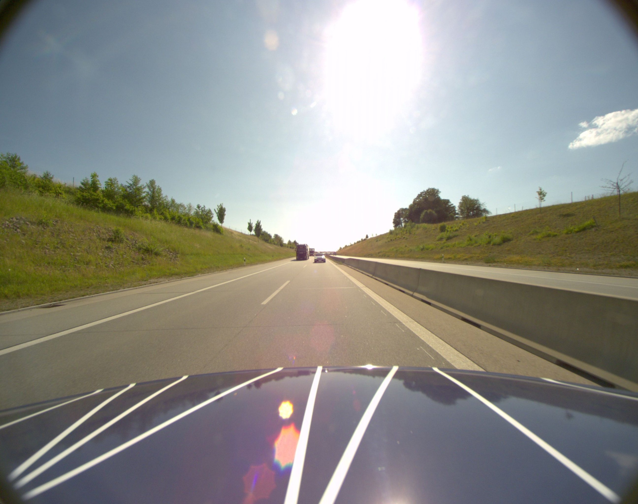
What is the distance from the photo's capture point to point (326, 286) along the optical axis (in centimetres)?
1082

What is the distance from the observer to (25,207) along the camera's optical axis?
50.3 feet

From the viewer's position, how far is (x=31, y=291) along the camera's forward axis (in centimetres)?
872

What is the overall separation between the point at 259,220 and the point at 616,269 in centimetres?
7249

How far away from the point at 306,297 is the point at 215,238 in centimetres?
3469

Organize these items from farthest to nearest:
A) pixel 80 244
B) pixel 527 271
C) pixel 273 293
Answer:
pixel 527 271
pixel 80 244
pixel 273 293

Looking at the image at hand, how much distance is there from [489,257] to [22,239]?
3675 centimetres

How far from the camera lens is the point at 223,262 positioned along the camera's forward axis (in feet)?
90.1

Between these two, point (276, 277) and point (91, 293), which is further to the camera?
point (276, 277)

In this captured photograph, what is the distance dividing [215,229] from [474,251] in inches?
1810

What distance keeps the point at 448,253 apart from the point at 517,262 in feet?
47.7

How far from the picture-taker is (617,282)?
10.7 m

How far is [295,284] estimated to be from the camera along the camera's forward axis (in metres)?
12.0

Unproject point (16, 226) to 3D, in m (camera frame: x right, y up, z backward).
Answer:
(-17.88, 1.65, -13.19)

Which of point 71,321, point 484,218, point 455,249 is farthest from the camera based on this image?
point 484,218

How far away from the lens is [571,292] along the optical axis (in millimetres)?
8642

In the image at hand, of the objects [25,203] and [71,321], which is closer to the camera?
[71,321]

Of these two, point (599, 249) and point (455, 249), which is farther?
point (455, 249)

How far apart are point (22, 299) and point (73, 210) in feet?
50.9

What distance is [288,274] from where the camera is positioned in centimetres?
1766

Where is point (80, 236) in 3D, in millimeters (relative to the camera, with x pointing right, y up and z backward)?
(-16835, 1293, -15749)

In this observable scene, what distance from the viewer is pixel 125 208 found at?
25.2 metres

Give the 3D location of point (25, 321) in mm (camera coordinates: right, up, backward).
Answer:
(-8463, -1924, -6444)
